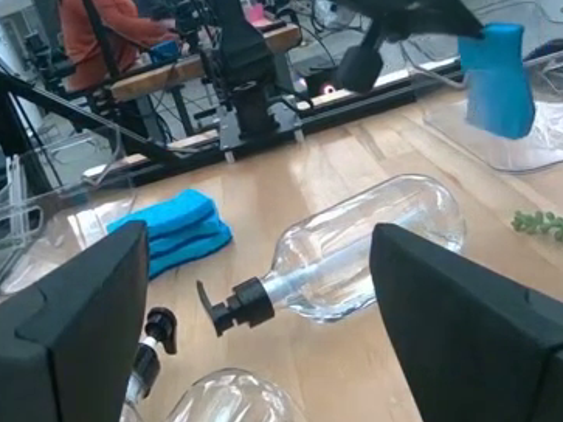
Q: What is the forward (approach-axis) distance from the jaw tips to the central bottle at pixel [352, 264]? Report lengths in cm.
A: 21.5 centimeters.
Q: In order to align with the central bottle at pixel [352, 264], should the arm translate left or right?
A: Right.
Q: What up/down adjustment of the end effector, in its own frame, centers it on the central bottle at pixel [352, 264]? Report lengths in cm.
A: 13.3 centimeters down.
